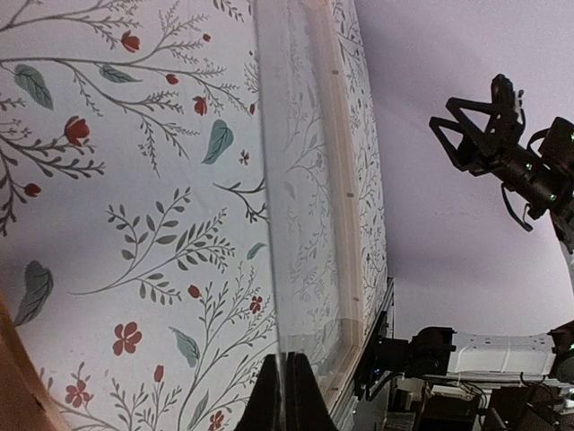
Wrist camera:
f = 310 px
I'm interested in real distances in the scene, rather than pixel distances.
The direct distance between pixel x=507, y=13 and pixel x=150, y=320 works out to 719 mm.
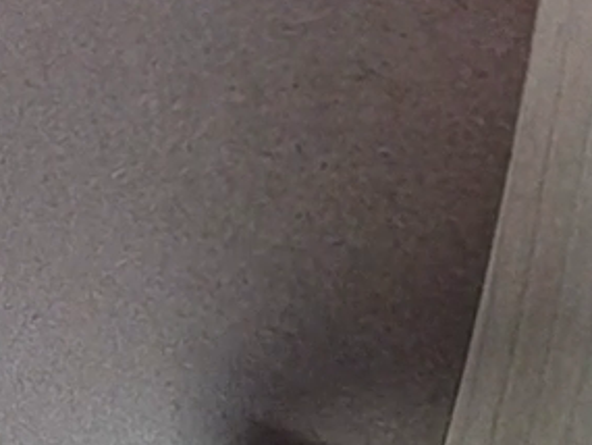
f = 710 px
The direct distance between the backing board at x=113, y=236 and pixel x=422, y=358 works out to 62 mm.
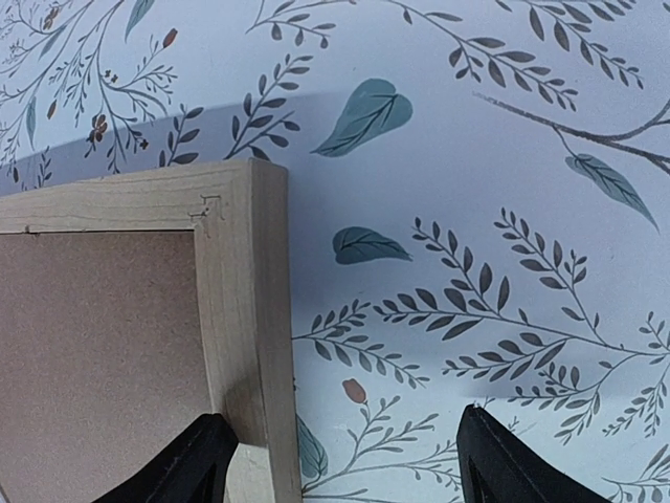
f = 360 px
The direct distance between the rail at x=246, y=271 and pixel x=31, y=167 works out to 161 mm.
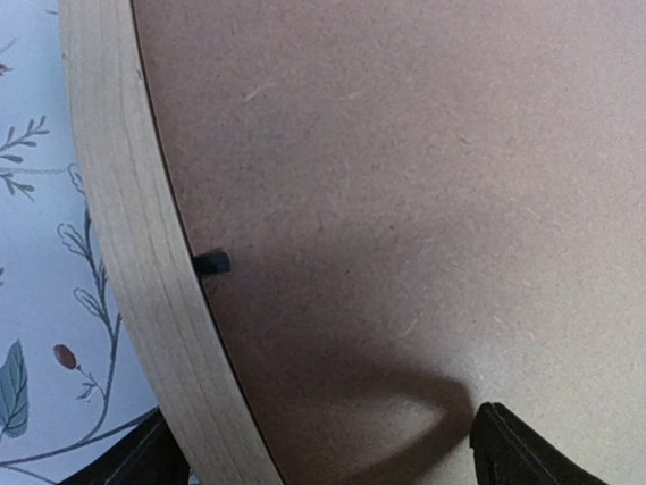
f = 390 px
The direct distance between the wood strip at x=120, y=250 and the board at x=426, y=168 works out to 72 mm.
